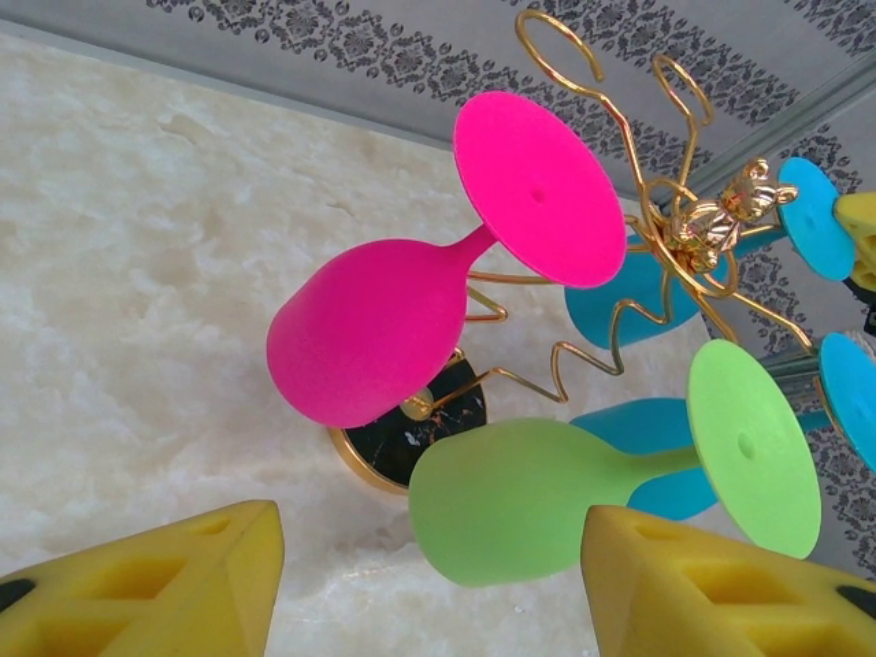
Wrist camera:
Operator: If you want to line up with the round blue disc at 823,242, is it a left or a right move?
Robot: right
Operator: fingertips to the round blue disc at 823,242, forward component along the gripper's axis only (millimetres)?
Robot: 229 millimetres
